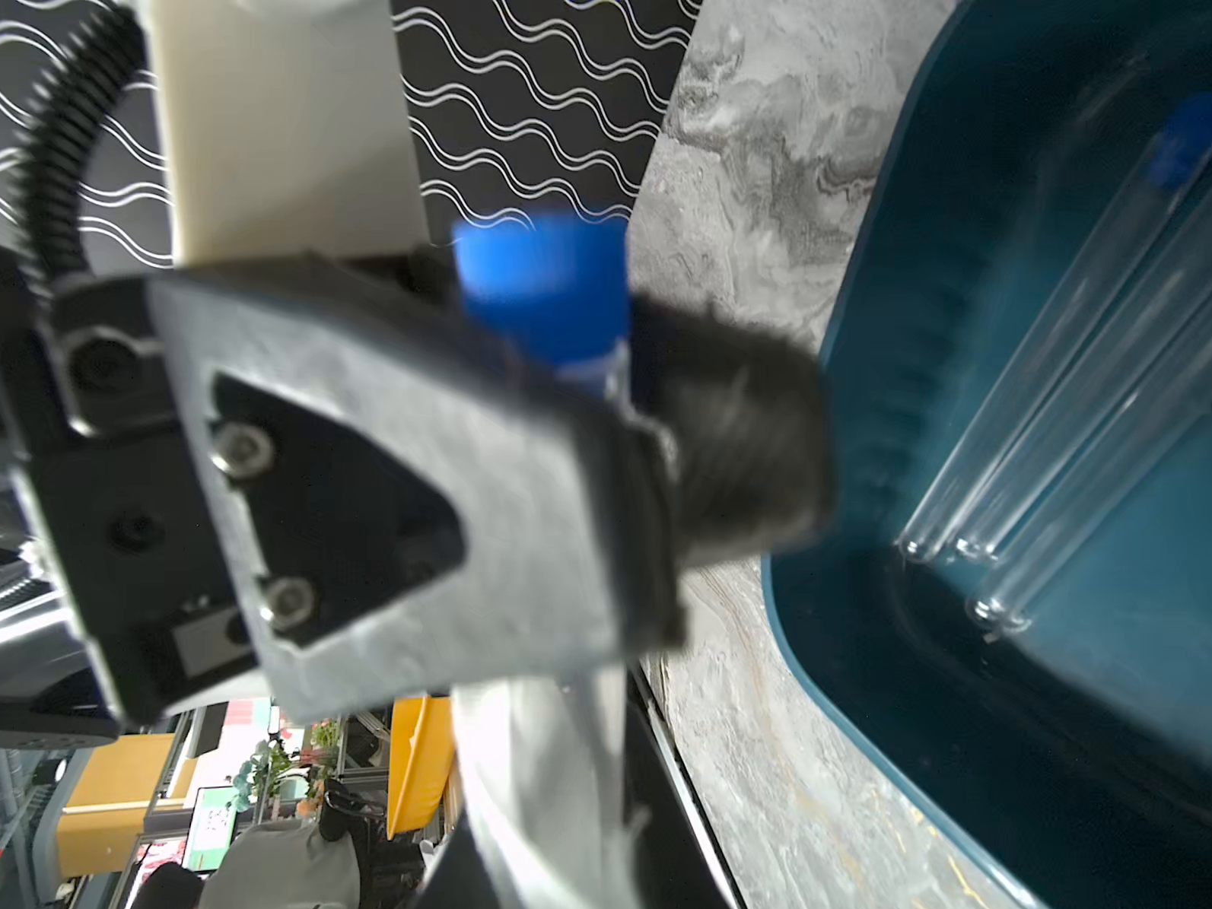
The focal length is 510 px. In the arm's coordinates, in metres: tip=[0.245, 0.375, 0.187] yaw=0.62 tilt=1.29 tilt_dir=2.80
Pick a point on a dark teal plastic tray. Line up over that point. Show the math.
Dark teal plastic tray: pixel (1176, 751)
Spot straight below the gripper: (1065, 730)
Offset right in the image ~ 0.024 m
Offset up in the image ~ -0.004 m
Image right, in the arm's axes = (cos(yaw), sin(yaw)) = (cos(0.62), sin(0.62)) = (0.814, 0.581)
Image up, in the arm's axes = (-sin(yaw), cos(yaw)) = (-0.581, 0.814)
Move = offset right * image right + offset up * image up = 0.024 * (0.814, 0.581) + (-0.004) * (-0.581, 0.814) = (0.022, 0.011) m
New position = tip + move = (0.245, 0.375) + (0.022, 0.011) = (0.267, 0.386) m
Length of the move = sqrt(0.022**2 + 0.011**2) = 0.025 m
Lined up already (within 0.02 m)? 0.025 >= 0.02, so no
